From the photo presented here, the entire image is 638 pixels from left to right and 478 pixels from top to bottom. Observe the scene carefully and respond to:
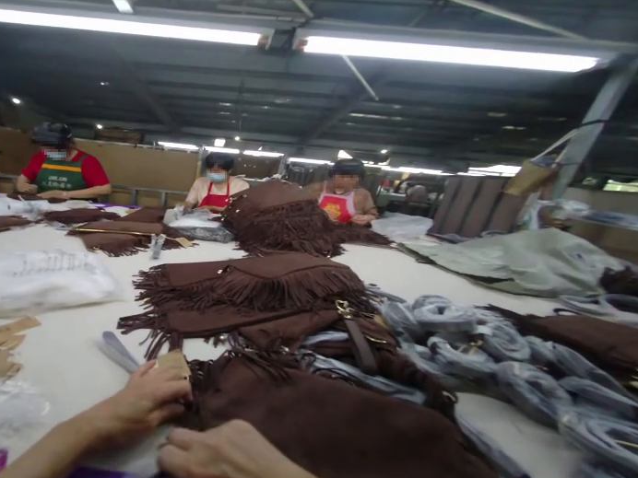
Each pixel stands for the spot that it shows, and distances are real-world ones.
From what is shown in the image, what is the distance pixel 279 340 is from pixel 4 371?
0.419m

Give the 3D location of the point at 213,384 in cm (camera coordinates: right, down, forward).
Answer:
(-14.5, 27.2, 39.9)

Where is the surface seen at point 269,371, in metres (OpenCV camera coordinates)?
(-0.075, 0.259, 0.445)

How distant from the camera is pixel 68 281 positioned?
1.554 feet

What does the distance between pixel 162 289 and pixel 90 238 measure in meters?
0.525

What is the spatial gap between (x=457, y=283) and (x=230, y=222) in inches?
32.52

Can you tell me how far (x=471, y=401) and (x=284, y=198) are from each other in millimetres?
923

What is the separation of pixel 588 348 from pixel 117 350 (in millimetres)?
849

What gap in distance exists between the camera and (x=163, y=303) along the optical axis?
0.563 m

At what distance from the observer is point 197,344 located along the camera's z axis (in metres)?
0.489

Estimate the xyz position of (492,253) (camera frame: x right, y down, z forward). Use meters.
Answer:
(0.621, 0.069, 1.429)

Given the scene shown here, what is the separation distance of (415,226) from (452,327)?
1231 millimetres

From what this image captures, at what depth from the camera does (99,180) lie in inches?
63.07

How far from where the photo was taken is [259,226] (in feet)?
3.657

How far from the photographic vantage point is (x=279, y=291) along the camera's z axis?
24.99 inches

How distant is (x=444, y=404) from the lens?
19.33 inches

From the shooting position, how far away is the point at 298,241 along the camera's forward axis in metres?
1.132

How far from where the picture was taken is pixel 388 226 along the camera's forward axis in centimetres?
177.3
